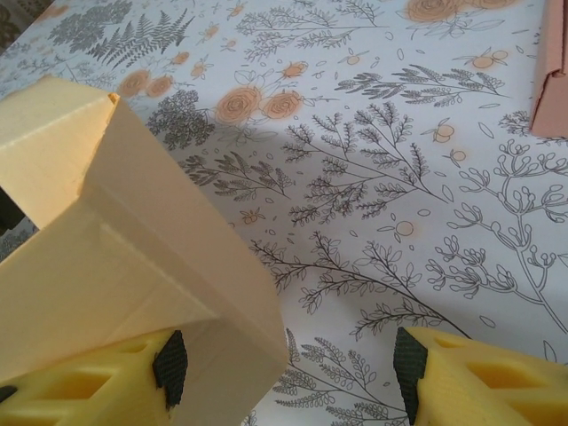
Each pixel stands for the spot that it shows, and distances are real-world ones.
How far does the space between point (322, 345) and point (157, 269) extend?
0.391 feet

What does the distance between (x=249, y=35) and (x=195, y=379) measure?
315mm

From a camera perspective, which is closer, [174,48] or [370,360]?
[370,360]

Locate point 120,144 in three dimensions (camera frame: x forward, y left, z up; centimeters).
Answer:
(9.2, 4.4, 1.8)

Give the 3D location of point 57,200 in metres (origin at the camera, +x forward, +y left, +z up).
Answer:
(0.098, 0.066, 0.004)

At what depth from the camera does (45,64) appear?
1.519ft

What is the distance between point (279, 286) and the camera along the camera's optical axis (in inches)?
7.75

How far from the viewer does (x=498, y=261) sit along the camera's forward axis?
16.5cm

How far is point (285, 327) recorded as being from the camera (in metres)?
0.185

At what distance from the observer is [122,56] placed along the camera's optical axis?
1.306 feet

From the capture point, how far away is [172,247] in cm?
8.4

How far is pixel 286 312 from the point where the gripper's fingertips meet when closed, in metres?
0.097

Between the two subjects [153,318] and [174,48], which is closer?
[153,318]

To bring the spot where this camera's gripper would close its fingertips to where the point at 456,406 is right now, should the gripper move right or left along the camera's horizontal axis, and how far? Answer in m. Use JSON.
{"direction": "right", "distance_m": 0.030}

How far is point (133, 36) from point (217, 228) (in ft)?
1.270

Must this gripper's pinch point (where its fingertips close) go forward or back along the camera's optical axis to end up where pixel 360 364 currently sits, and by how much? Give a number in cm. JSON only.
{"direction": "forward", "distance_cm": 7.0}

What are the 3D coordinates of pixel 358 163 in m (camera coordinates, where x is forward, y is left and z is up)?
(0.219, -0.045, 0.031)

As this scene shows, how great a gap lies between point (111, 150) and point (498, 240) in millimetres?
173

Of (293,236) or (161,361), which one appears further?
(293,236)

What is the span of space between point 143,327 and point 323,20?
0.302 m

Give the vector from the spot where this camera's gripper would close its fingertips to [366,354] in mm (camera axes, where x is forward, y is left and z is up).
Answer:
(71, -37, -32)

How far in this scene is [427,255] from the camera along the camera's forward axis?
17.8 cm

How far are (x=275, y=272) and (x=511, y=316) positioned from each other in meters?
0.118

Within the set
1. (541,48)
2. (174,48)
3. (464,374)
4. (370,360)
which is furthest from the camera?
(174,48)

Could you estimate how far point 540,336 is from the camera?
146 mm

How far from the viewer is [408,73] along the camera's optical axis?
24.1 centimetres

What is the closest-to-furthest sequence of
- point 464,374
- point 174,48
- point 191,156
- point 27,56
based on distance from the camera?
point 464,374 < point 191,156 < point 174,48 < point 27,56
